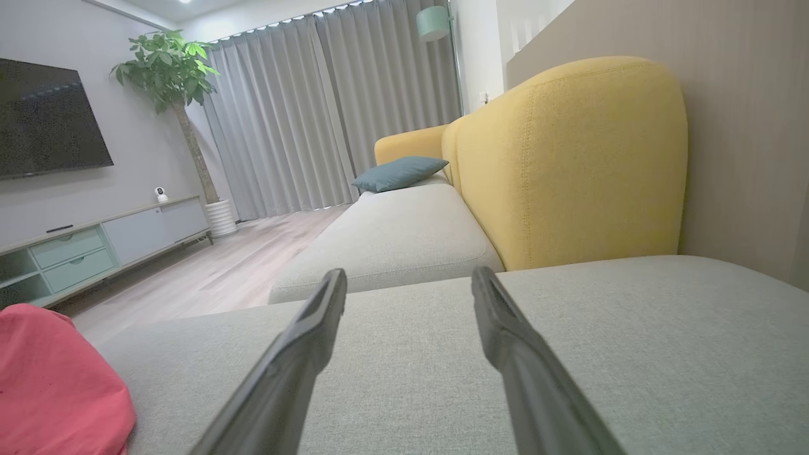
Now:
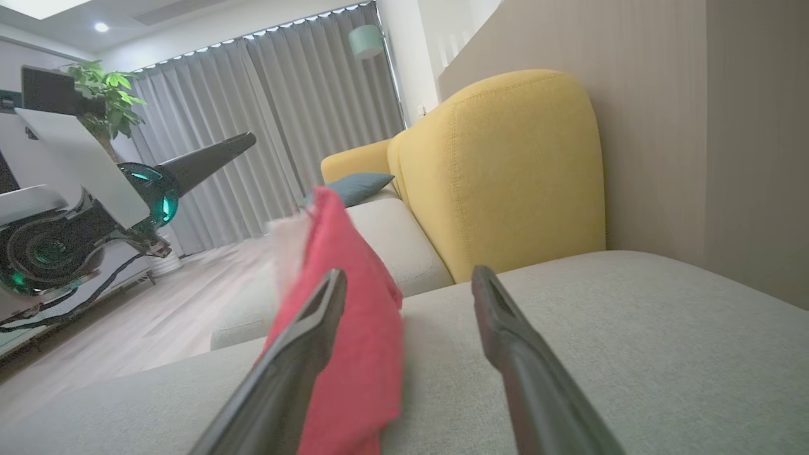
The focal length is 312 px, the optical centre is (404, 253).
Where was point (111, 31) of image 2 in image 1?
[192, 3]
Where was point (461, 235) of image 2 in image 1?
[523, 223]
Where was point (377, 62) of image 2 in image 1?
[441, 46]
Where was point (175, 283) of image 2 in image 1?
[230, 245]
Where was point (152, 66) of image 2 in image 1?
[226, 38]
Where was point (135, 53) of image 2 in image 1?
[212, 24]
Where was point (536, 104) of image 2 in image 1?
[623, 92]
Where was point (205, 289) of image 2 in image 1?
[257, 254]
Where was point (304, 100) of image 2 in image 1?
[365, 80]
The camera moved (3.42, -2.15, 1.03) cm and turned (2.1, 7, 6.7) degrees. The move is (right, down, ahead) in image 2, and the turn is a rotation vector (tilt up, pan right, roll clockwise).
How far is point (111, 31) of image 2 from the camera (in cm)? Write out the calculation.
In image 1: (192, 3)
Lens distortion: too large to triangulate
Depth ≈ 279.2 cm
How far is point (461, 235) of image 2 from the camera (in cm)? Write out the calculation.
In image 1: (523, 223)
Lens distortion: small
Without the rotation = (523, 223) rotated by (-2.1, -7, -6.7) degrees = (477, 224)
Parallax in x = 477 - 461 = 16 px
Pixels from centre = 477 - 404 = 73 px
Depth = (focal length × move right - pixels from centre × move ahead) / parallax = (312 × 3.42 - 73 × 1.03) / 16 = (1067.04 - 75.19) / 16 = 991.85 / 16 = 62.0 cm
